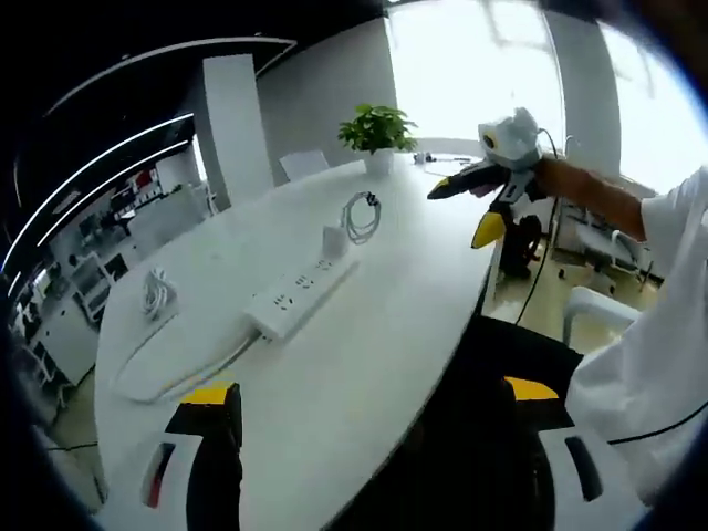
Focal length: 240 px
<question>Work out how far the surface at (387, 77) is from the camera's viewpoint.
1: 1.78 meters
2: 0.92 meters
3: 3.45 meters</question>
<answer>1</answer>
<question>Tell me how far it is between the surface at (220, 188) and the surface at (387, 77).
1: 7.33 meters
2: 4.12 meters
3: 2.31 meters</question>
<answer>3</answer>
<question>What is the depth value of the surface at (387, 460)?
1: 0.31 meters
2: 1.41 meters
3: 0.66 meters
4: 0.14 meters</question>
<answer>4</answer>
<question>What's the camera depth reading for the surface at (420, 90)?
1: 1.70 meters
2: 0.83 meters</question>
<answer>1</answer>
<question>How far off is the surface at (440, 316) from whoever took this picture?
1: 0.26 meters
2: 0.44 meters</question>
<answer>1</answer>
